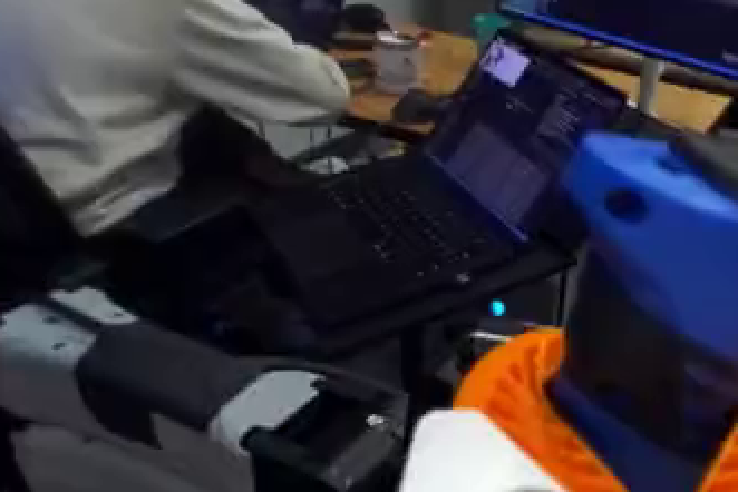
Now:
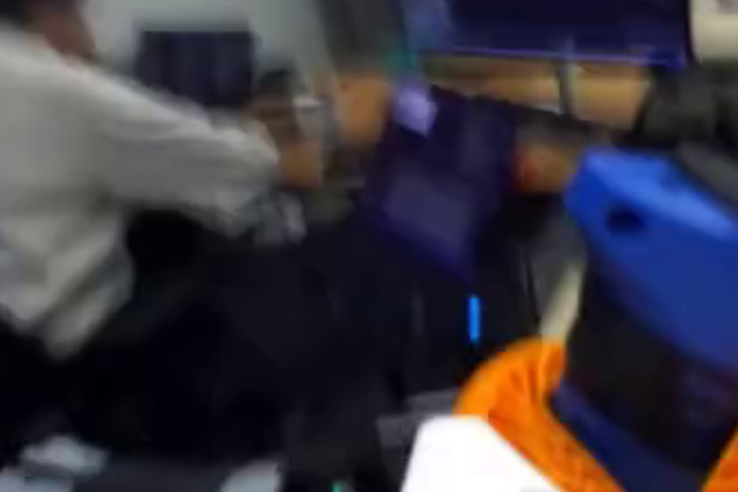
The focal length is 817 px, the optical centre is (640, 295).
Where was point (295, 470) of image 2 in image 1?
[328, 390]
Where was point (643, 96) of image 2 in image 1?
[718, 111]
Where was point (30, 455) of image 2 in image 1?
[57, 297]
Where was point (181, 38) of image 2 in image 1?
out of view
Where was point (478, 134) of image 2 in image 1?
[564, 104]
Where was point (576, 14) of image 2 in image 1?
[677, 15]
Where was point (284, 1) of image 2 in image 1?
out of view
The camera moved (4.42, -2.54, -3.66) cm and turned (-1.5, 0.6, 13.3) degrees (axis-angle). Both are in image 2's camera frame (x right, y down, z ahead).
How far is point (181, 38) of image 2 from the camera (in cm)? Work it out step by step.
In image 1: out of view, so can't triangulate
Depth ~ 172.6 cm
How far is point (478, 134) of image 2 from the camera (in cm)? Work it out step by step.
In image 1: (564, 104)
Lens distortion: small
Corrected for the turn = (564, 104) rotated by (1.5, -0.6, -13.3) degrees = (510, 105)
Shift in x = 510 - 478 = 32 px
Pixels from centre = 510 - 640 = -130 px
Depth = (focal length * move right - pixels from centre * move ahead) / shift = (817 * 4.42 - (-130) * (-3.66)) / 32 = (3611.14 - 475.8) / 32 = 3135.34 / 32 = 98.0 cm
